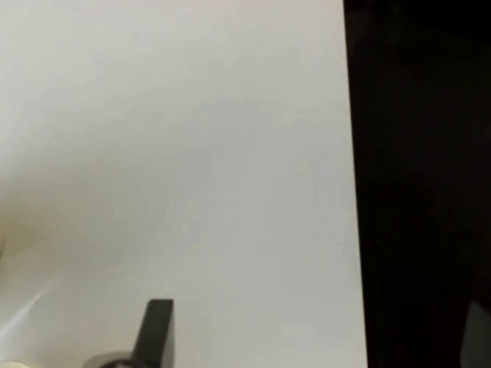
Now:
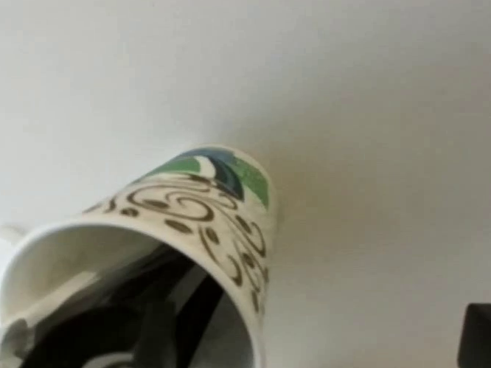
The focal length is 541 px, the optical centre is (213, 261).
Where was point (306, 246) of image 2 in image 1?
[21, 265]
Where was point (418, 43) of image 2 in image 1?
[73, 151]
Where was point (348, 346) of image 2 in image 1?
[50, 335]
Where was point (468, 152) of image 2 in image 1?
[105, 214]
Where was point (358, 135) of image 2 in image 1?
[46, 198]
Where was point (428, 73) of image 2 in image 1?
[80, 168]
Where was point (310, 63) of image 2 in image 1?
[17, 154]
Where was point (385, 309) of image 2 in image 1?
[70, 309]
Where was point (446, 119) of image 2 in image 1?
[92, 194]
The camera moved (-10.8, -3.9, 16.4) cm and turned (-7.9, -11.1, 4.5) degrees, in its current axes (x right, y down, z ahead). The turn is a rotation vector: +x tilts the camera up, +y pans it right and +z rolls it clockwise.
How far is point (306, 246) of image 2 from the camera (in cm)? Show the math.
Match in image 1: (21, 265)
Lens distortion: small
Corrected for the turn = (21, 265) rotated by (7.9, 11.1, -4.5) degrees = (130, 202)
Shift in x = 130 - 306 = -176 px
Pixels from centre = 130 - 213 = -83 px
Depth = (focal length × move right - pixels from centre × move ahead) / shift = (541 × (-10.8) - (-83) × 16.4) / (-176) = (-5842.8 - (-1361.2)) / (-176) = -4481.6 / (-176) = 25.5 cm
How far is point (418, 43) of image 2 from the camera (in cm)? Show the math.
Match in image 1: (73, 151)
Lens distortion: small
Corrected for the turn = (73, 151) rotated by (7.9, 11.1, -4.5) degrees = (167, 83)
Shift in x = 167 - 418 = -251 px
Pixels from centre = 167 - 213 = -46 px
Depth = (focal length × move right - pixels from centre × move ahead) / shift = (541 × (-10.8) - (-46) × 16.4) / (-251) = (-5842.8 - (-754.4)) / (-251) = -5088.4 / (-251) = 20.3 cm
